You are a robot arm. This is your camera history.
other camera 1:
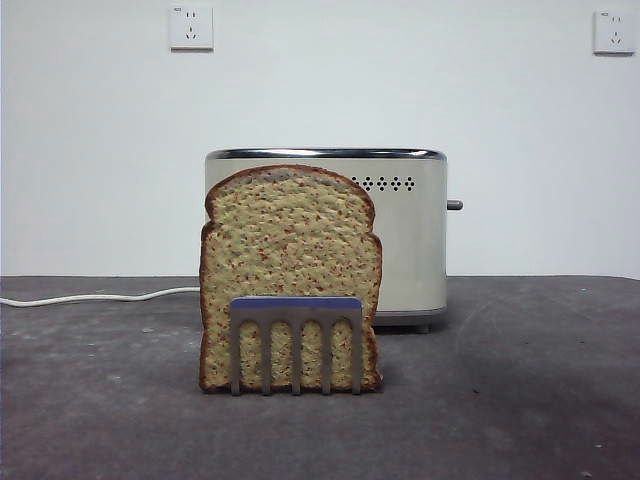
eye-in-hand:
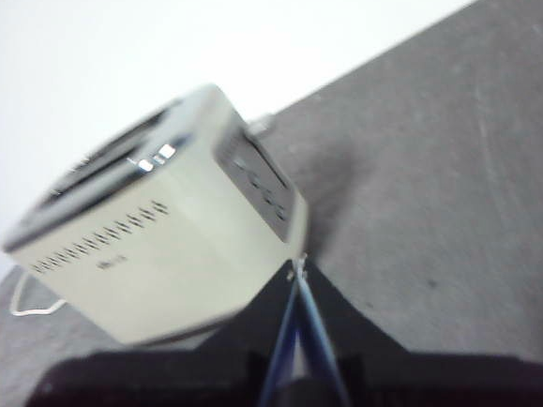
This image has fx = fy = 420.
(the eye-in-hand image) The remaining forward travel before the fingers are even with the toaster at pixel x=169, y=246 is 20.2 centimetres.
